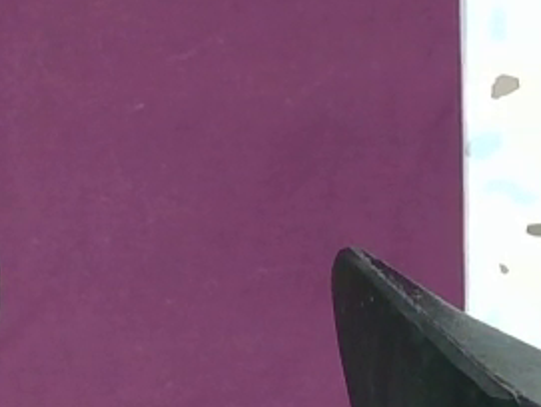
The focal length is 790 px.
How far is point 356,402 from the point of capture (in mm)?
136

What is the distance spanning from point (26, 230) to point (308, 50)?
160mm

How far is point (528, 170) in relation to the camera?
1.007 feet

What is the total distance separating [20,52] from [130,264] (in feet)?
0.35

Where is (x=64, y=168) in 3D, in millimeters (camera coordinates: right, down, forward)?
(-94, -16, 350)

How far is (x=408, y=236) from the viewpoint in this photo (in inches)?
12.79

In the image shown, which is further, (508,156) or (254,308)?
(254,308)

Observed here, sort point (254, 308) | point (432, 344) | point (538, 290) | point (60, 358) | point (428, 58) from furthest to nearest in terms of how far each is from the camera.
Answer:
point (60, 358), point (254, 308), point (538, 290), point (428, 58), point (432, 344)

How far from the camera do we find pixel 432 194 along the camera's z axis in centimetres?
31.7

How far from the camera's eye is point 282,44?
311 mm

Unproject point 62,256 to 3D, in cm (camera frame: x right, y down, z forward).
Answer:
(-9.8, 2.5, 36.5)

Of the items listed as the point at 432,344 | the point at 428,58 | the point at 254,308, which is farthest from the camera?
the point at 254,308

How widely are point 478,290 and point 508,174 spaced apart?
4.9 centimetres

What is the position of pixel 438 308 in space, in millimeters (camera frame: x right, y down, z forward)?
(24, 15, 116)

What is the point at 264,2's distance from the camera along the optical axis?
1.006 ft

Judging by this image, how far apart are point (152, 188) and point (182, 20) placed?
75mm

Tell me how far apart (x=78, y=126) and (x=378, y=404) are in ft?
0.82

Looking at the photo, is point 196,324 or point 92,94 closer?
point 92,94

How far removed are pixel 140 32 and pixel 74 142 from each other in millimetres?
60

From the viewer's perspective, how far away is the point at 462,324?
10.9 centimetres

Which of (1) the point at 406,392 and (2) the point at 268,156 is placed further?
(2) the point at 268,156

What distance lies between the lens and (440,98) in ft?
1.00

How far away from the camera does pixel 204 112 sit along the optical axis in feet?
1.07
